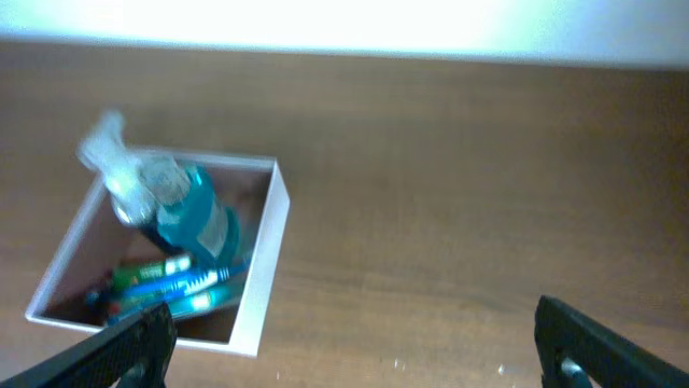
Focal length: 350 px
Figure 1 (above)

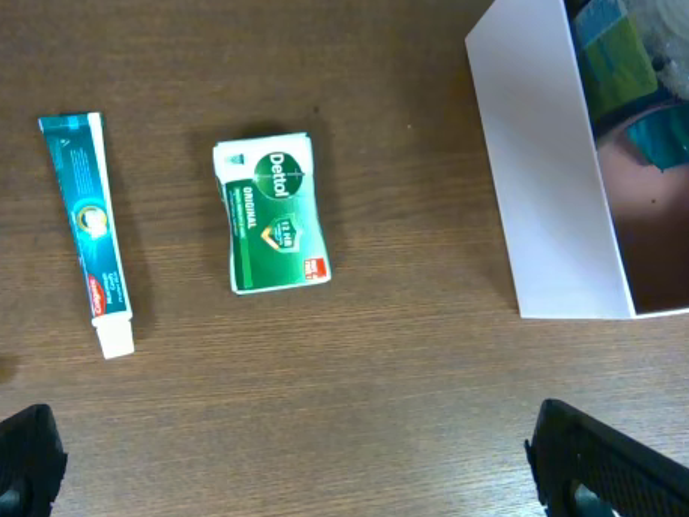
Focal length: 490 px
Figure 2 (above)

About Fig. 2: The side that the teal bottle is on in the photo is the right.
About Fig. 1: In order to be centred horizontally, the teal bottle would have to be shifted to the right.
